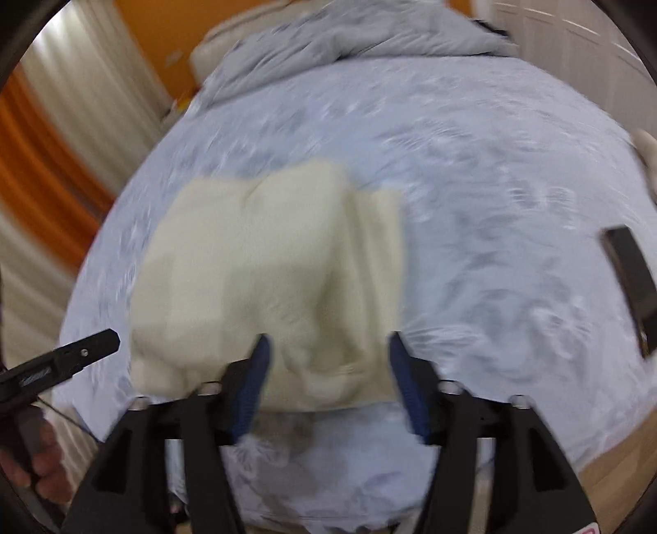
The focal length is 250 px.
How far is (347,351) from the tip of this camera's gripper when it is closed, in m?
0.043

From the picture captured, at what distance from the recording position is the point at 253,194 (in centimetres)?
22.2

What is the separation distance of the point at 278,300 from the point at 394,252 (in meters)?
0.109

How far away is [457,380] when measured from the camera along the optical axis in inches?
6.40

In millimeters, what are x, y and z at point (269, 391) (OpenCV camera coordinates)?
(-41, 77, 158)

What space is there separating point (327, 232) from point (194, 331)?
4.85 inches

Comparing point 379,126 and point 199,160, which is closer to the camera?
point 379,126

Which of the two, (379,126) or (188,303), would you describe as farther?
(379,126)

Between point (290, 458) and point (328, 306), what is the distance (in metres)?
0.131

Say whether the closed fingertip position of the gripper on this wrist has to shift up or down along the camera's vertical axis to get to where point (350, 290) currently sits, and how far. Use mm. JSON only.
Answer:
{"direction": "up", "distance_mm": 27}

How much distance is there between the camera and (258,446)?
0.178 meters

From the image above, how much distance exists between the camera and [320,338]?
16.5 cm

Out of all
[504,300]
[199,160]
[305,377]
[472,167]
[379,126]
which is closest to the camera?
[305,377]

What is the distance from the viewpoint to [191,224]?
22.1 cm

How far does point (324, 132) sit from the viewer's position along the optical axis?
40.0 centimetres

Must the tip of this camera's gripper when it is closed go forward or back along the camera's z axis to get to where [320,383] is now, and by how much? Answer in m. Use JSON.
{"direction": "forward", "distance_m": 0.026}

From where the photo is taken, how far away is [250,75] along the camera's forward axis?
29.58 inches

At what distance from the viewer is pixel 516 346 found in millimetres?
159

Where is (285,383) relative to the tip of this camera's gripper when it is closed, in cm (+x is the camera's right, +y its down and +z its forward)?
(-3.1, 3.4, 2.7)

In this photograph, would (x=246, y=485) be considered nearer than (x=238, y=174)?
Yes

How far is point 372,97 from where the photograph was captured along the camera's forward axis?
0.447 m

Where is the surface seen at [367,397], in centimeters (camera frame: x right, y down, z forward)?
(2.6, 8.4, 16.3)

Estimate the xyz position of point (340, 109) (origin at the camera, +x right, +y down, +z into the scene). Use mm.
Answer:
(21, -345, 445)

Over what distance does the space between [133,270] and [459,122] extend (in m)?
0.624

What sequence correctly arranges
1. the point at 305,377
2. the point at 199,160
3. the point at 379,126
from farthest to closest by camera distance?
the point at 199,160
the point at 379,126
the point at 305,377

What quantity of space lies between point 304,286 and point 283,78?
3.248ft

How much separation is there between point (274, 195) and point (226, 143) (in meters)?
0.436
